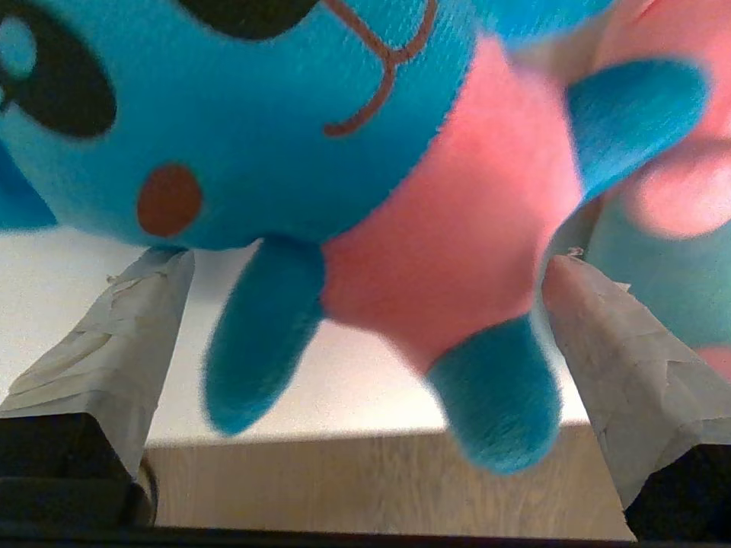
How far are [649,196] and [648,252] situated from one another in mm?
21

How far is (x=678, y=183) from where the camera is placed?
15.5 centimetres

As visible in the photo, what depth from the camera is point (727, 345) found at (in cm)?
16.0

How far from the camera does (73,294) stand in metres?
0.142

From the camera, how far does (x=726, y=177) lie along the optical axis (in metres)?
0.153

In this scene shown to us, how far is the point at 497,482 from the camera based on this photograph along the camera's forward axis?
86.4 cm

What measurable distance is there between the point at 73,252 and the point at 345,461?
2.181ft

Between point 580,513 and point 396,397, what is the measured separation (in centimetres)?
94.1

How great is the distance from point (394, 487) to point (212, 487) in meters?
0.283

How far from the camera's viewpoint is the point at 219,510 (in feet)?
2.139

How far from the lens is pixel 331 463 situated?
728 millimetres

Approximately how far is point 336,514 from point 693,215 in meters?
0.696

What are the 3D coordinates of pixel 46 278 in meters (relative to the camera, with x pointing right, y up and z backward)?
(-0.095, -0.001, -0.139)

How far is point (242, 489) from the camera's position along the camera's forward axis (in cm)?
66.8

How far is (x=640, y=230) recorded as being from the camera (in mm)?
172

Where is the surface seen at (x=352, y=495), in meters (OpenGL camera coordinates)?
(-0.021, -0.334, -0.741)

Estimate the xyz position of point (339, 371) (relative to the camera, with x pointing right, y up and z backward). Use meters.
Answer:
(-0.010, -0.034, -0.173)
